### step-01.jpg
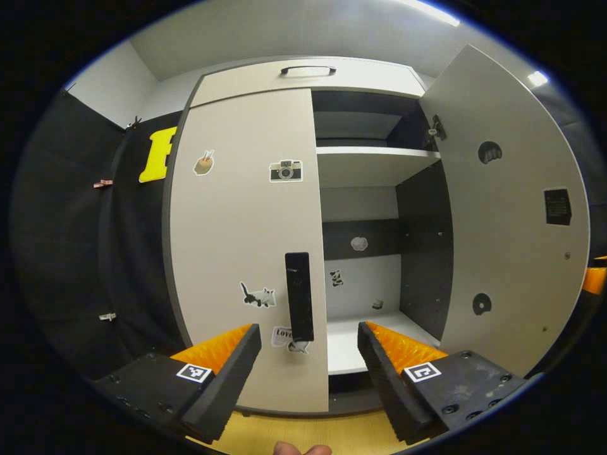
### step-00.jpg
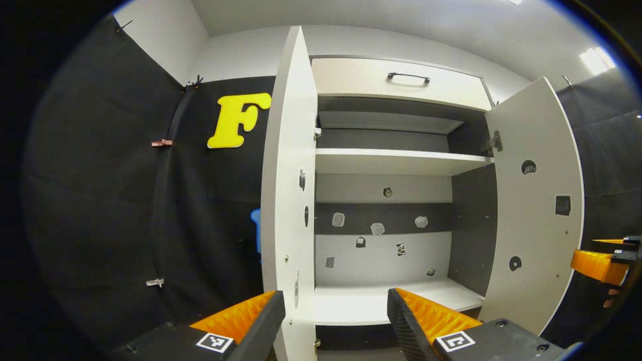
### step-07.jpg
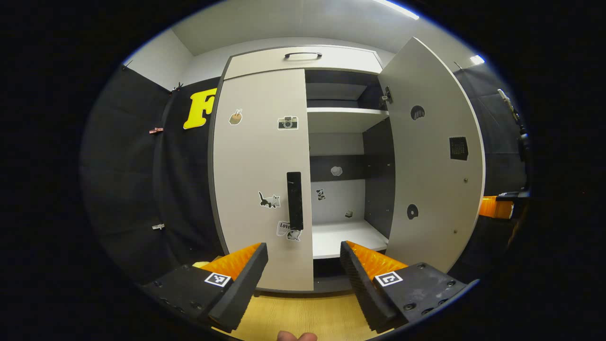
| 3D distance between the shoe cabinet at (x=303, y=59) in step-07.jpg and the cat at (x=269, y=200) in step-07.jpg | 18.6 inches. |
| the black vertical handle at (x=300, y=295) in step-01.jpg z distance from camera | 9.5 inches. |
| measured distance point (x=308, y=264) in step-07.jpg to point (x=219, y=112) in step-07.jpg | 21.6 inches. |
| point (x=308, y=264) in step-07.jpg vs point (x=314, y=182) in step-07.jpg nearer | Point (x=308, y=264) in step-07.jpg. |
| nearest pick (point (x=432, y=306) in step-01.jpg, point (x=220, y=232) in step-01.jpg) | Point (x=220, y=232) in step-01.jpg. |
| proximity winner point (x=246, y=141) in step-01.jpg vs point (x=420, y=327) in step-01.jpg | Point (x=246, y=141) in step-01.jpg. |
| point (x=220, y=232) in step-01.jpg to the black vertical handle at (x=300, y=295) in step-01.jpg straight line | 6.1 inches. |
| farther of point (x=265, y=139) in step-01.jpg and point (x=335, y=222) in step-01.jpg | Point (x=335, y=222) in step-01.jpg. |
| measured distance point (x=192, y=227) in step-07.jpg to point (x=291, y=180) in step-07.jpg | 35.3 inches. |
